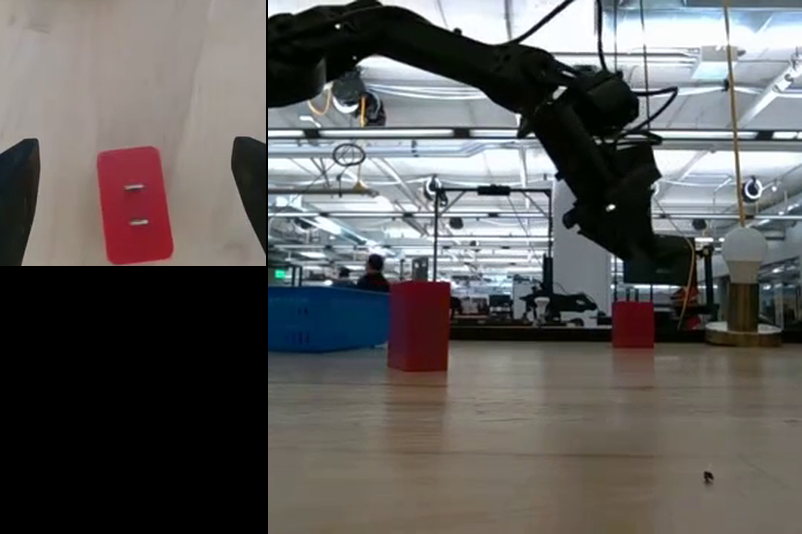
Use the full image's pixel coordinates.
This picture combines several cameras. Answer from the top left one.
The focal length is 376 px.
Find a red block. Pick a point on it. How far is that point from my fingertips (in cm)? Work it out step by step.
Where the fingertips would meet: at (134, 149), depth ≈ 11.0 cm
Red block: at (134, 203), depth ≈ 15.1 cm
Forward = object depth - fingertip depth = 15.1 - 11.0 = 4.1 cm
Right of the fingertips ≈ 0.4 cm
Down from the fingertips ≈ 2.9 cm
Straight-line distance = √(forward² + right² + down²) = √(4.1² + 0.4² + 2.9²) = 5.0 cm
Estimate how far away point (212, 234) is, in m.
0.198
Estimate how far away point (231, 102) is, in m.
0.217
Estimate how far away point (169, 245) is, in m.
0.147
